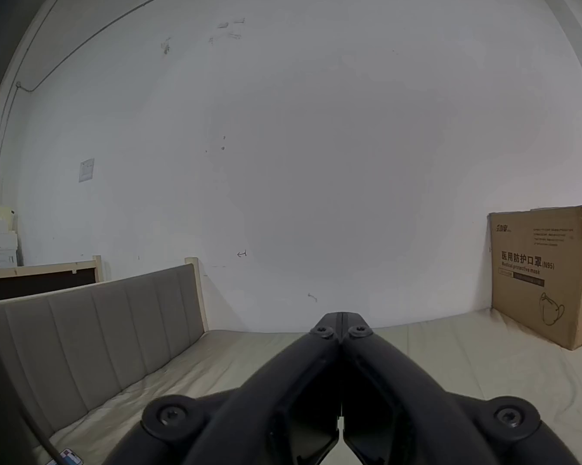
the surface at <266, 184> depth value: 1184 millimeters
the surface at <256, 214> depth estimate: 1200 millimeters
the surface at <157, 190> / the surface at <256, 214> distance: 652 millimeters
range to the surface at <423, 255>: 1040 millimeters
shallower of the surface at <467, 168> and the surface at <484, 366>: the surface at <484, 366>
